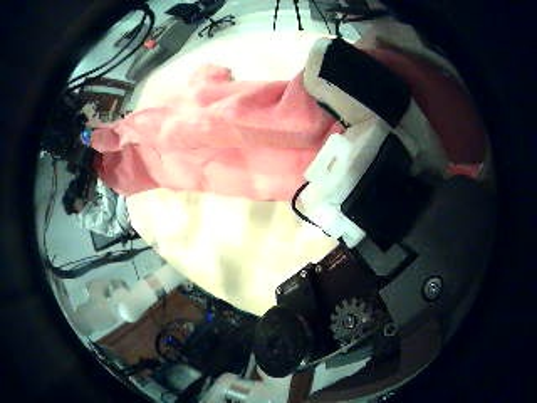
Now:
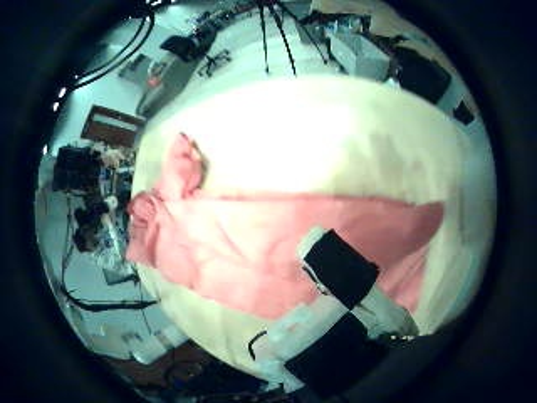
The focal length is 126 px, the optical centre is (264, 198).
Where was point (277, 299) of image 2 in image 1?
[300, 153]
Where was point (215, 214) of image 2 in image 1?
[254, 86]
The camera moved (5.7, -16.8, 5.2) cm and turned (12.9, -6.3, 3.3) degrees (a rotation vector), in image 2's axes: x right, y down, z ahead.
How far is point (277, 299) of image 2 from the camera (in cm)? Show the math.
Same point in image 1: (300, 153)
Lens distortion: too large to triangulate
Estimated depth ~ 14.1 cm
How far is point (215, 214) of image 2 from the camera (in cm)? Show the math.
Same point in image 1: (254, 86)
Lens distortion: too large to triangulate
Estimated depth ~ 15.8 cm
